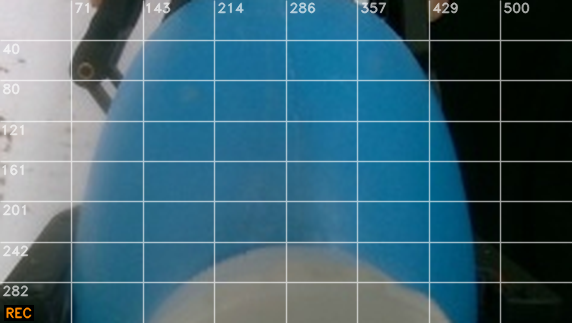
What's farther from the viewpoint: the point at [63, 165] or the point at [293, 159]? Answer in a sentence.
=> The point at [63, 165], it's more distant.
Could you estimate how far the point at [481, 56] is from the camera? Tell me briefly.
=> 48.1 cm.
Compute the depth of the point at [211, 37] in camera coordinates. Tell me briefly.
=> Somewhere near 8.2 cm.
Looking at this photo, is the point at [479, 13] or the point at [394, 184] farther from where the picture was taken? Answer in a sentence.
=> My answer is the point at [479, 13].
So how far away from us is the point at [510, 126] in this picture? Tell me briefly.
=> Depth: 48.4 cm.
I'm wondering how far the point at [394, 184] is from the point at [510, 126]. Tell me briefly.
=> Looks like 44.4 cm.
